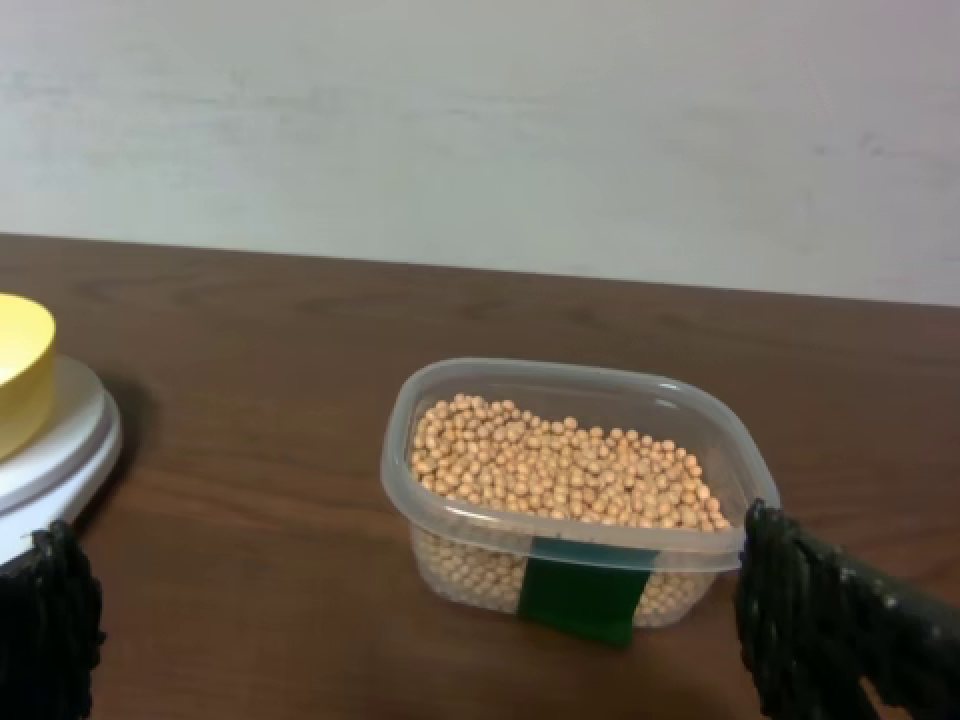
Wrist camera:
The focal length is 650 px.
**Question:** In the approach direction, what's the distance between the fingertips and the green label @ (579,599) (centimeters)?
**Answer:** 12.8

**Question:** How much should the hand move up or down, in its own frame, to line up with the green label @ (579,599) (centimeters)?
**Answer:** down by 12.8

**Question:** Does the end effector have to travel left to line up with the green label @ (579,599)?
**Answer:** no

